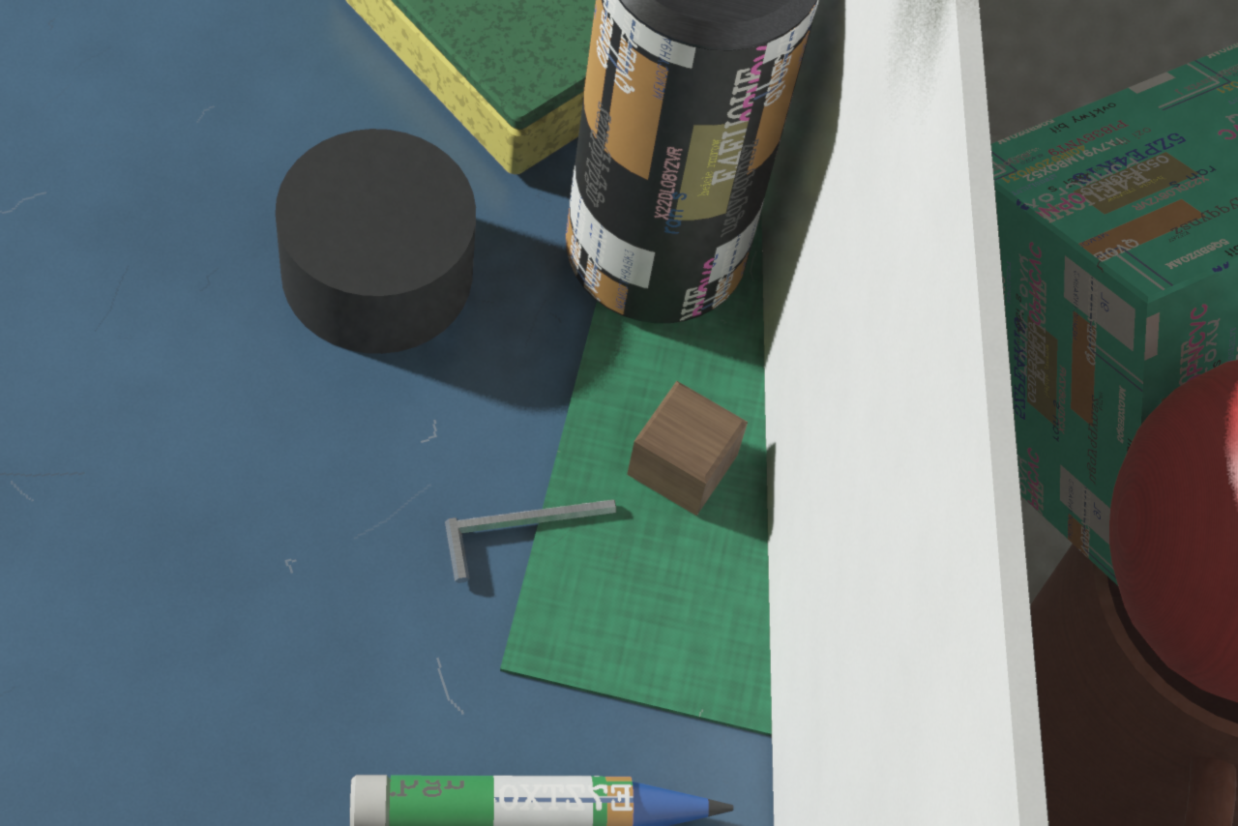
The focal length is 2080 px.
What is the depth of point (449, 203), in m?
0.576
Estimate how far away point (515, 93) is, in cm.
59.6
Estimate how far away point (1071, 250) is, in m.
0.408
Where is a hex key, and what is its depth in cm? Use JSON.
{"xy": [513, 520], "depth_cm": 56.1}
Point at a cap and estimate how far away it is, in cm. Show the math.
Pixel: (375, 240)
Edges: (375, 129), (375, 353)
Apparent size = 353 - 129 = 224 px
True size ≈ 6.3 cm
Depth = focal length * true size / apparent size = 2080 * 6.3 / 224 = 58.5 cm
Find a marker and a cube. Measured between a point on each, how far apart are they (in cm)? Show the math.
Marker: at (520, 802), depth ≈ 51.4 cm
Cube: at (686, 448), depth ≈ 55.5 cm
Gap in the image plane ≈ 9.6 cm
Depth gap = 55.5 - 51.4 = 4.1 cm
Total distance = sqrt(gap in the image plane^2 + depth gap^2) = sqrt(9.6^2 + 4.1^2) = 10.4 cm
